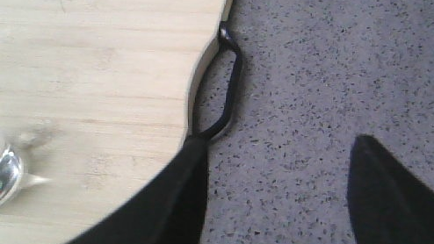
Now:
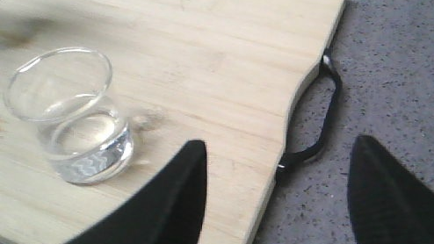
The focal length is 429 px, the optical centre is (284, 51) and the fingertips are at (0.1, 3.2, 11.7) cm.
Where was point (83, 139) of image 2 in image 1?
out of view
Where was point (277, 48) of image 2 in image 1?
[170, 31]
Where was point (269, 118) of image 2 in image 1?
[168, 105]
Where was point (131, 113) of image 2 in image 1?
[15, 132]
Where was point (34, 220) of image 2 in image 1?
out of view
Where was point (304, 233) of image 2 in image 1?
[219, 208]
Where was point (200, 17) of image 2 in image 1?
[84, 16]
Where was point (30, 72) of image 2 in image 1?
out of view
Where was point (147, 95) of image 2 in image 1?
[32, 109]
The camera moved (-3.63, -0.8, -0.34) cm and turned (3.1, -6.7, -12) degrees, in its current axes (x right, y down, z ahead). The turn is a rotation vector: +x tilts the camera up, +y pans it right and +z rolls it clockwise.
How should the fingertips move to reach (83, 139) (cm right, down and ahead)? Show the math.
Match in image 1: out of view, so can't triangulate
Depth ≈ 24.4 cm
Right of the camera = (x - centre x) · depth / focal length = (83 - 284) · 24.4 / 429 = -11.4 cm
Down from the camera = (y - centre y) · depth / focal length = (139 - 51) · 24.4 / 429 = 5.0 cm
From the fingertips = (right, down, depth) - fingertips = (-11.4, 5.0, 24.4) - (0.1, 3.2, 11.7) = (-11.5, 1.8, 12.7) cm
Is that point where the fingertips would close? no
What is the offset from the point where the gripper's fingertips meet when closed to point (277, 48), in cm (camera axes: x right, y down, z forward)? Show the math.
Match in image 1: (170, 31)
Lens distortion: small
Without the rotation = (170, 31) rotated by (-3.1, 6.7, 12) degrees = (226, 37)
Parallax in x = 226 - 277 = -51 px
Pixels from centre = 226 - 284 = -58 px
Depth = (focal length · move right - pixels from centre · move ahead) / parallax = (429 · (-3.63) - (-58) · (-0.34)) / (-51) = (-1557.27 - 19.72) / (-51) = -1576.99 / (-51) = 30.9 cm
Right of the camera = (x - centre x) · depth / focal length = (277 - 284) · 30.9 / 429 = -0.5 cm
Down from the camera = (y - centre y) · depth / focal length = (48 - 51) · 30.9 / 429 = -0.2 cm
From the fingertips = (right, down, depth) - fingertips = (-0.5, -0.2, 30.9) - (0.1, 3.2, 11.7) = (-0.6, -3.4, 19.2) cm
Is that point where the fingertips would close? no
